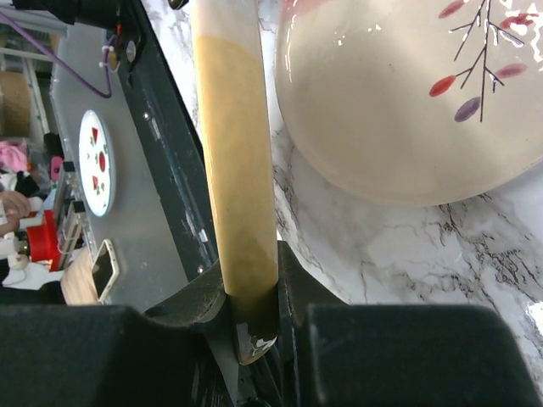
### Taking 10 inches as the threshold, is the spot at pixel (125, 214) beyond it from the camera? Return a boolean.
true

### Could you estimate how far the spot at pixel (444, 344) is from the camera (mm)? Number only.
31

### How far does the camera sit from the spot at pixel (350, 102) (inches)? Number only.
8.8

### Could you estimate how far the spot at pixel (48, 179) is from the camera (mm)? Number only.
1967

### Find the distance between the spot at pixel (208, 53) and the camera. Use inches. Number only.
2.8

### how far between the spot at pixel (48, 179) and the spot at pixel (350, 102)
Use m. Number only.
2.234

